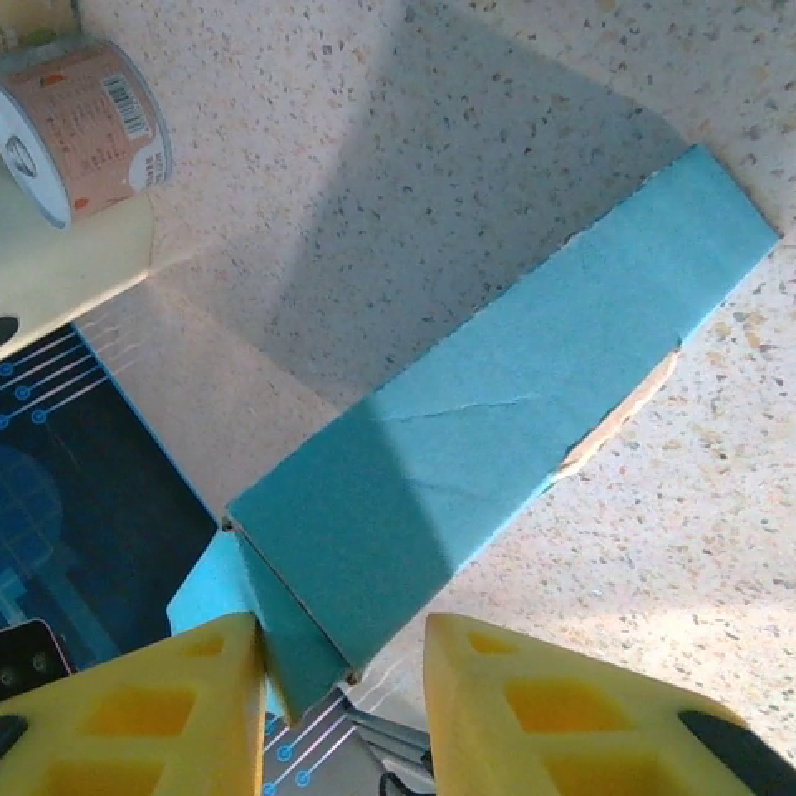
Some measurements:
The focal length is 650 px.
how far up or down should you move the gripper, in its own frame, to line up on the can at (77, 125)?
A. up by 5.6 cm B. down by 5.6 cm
A
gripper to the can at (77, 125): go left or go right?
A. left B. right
A
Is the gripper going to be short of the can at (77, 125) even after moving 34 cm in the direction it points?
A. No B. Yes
A
